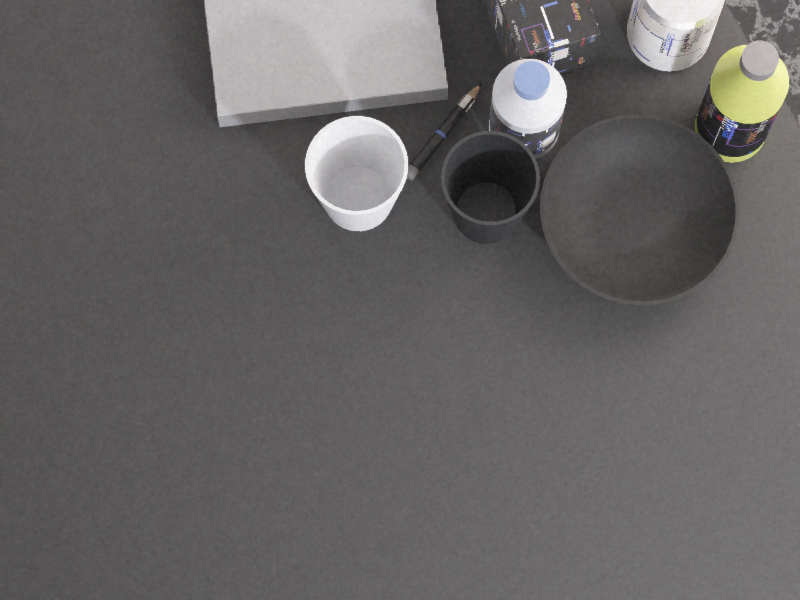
What's the 3D distance the surface at (x=670, y=298) to the bottle near (x=742, y=100)? 0.2 meters
Estimate depth: the cup near (x=489, y=184). 2.1 meters
Check whether the distance from the camera to the surface at (x=36, y=143) exceeds 3 meters. True or false? False
Distance from the cup near (x=489, y=184) to the surface at (x=25, y=262)? 0.4 meters
At what distance from the camera does the bottle near (x=742, y=100) appear? 1.9 meters
quick q: the surface at (x=25, y=262) under 3 meters from the cam? True or false? True
